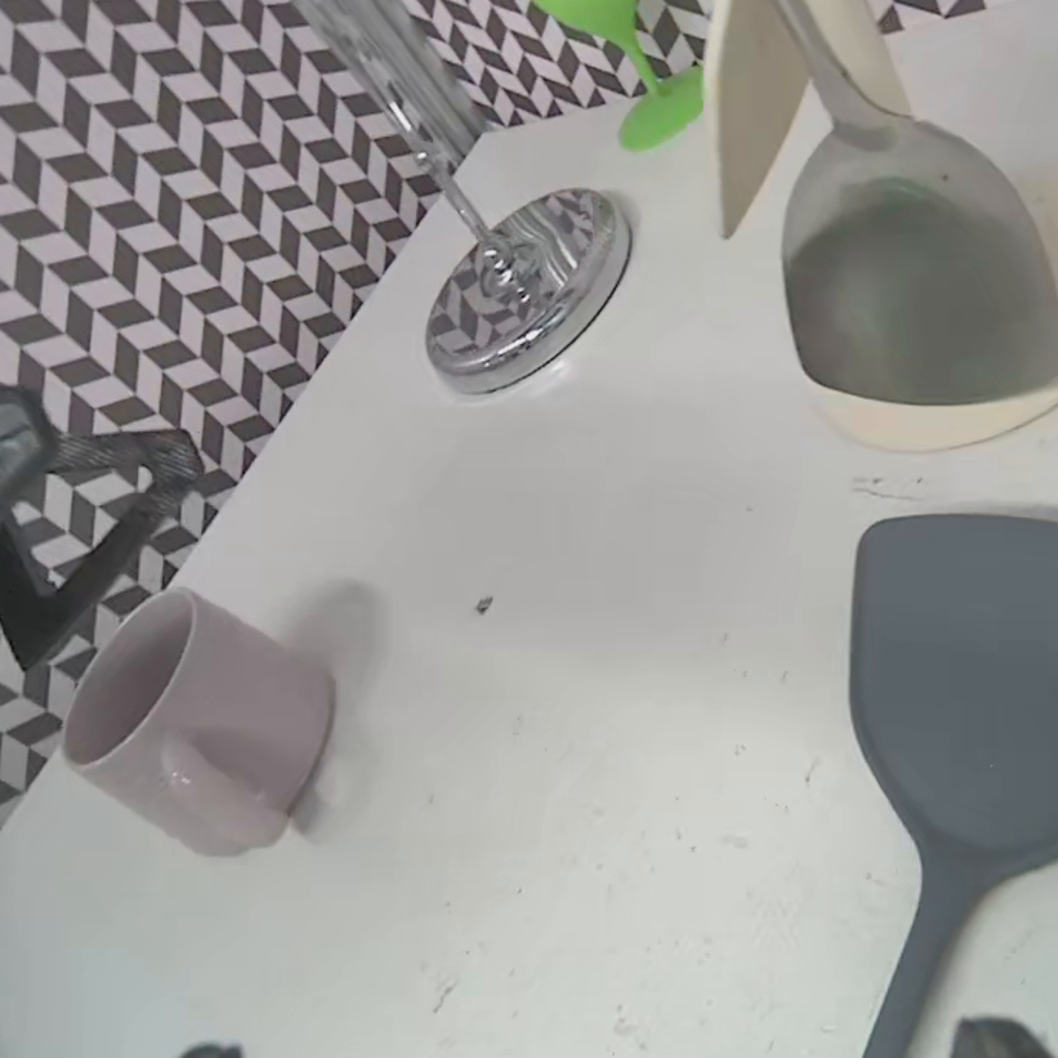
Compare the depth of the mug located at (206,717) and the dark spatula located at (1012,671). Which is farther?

The mug

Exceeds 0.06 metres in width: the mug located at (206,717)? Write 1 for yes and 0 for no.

1

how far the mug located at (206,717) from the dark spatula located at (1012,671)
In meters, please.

0.325 metres

